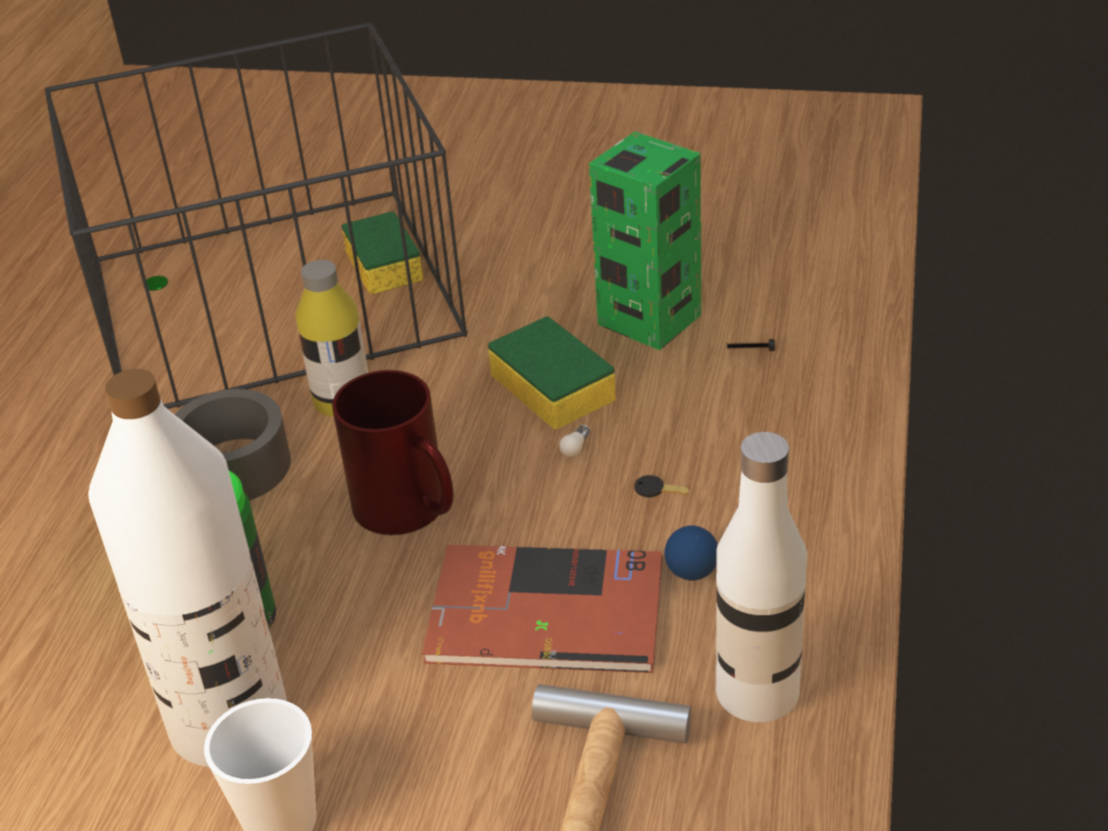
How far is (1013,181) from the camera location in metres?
3.107

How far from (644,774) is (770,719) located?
100mm

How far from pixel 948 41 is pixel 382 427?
2648 millimetres

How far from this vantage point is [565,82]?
1.890 m

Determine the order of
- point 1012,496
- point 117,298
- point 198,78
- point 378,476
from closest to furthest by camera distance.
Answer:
point 378,476, point 117,298, point 198,78, point 1012,496

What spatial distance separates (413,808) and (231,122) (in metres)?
1.039

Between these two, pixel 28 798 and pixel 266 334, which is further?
pixel 266 334

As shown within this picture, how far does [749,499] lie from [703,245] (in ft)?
2.073

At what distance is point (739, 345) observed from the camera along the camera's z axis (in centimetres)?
145.1

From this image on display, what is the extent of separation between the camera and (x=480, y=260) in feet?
5.250

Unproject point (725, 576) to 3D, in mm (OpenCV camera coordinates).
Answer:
(114, 107, 1046)

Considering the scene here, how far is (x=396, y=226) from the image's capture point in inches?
62.76

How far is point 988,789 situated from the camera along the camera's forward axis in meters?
1.991

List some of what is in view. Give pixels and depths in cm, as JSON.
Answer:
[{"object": "bolt", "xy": [753, 345], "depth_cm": 144.9}, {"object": "bottle", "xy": [181, 565], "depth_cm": 99.4}]

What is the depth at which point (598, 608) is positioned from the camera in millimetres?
1199

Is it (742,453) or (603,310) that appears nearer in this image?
(742,453)

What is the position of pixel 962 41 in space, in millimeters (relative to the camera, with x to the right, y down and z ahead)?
(931, -853, 3586)

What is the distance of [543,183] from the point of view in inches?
67.36
